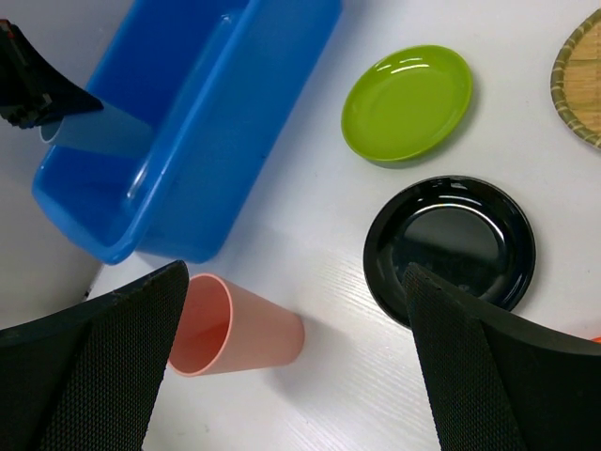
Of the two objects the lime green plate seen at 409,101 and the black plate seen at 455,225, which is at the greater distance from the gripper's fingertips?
The lime green plate
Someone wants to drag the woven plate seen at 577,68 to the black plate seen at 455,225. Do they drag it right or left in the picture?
Left
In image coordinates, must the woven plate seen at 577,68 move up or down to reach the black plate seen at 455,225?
Down
